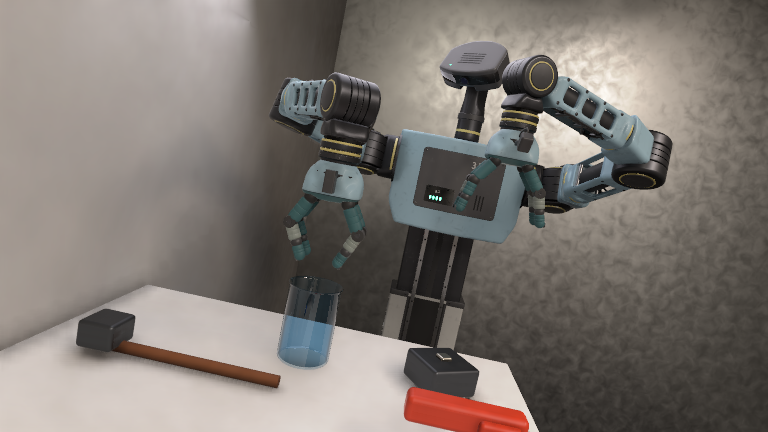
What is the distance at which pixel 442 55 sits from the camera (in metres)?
2.33

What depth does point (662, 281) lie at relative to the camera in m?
2.38

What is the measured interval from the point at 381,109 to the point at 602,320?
1.54m

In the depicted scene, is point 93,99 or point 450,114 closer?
point 93,99

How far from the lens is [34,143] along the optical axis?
24.25 inches

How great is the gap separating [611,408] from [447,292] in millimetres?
1688

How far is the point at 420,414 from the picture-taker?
0.57 metres

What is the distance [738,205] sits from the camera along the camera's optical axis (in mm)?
2316

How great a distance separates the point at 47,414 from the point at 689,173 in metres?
2.61

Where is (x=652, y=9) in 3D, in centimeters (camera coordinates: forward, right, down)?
(224.6, 126.5, -97.3)

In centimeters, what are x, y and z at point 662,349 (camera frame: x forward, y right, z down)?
(241.3, 141.0, 67.6)

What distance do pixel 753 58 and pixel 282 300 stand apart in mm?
2506

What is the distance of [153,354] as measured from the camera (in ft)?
2.23

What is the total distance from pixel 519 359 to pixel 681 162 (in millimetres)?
1256

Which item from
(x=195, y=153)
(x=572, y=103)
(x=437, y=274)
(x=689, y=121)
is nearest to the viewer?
(x=572, y=103)

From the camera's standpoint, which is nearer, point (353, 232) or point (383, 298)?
point (353, 232)

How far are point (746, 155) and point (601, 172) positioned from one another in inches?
73.92

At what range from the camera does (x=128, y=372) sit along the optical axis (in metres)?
0.64

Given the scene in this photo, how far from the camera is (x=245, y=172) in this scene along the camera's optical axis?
1418 mm

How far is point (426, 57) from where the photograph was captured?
2334 millimetres

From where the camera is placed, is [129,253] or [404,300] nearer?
[129,253]

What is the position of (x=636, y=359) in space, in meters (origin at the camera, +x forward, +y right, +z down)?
(2.427, 1.286, 0.731)

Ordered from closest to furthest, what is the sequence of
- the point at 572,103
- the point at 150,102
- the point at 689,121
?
1. the point at 572,103
2. the point at 150,102
3. the point at 689,121
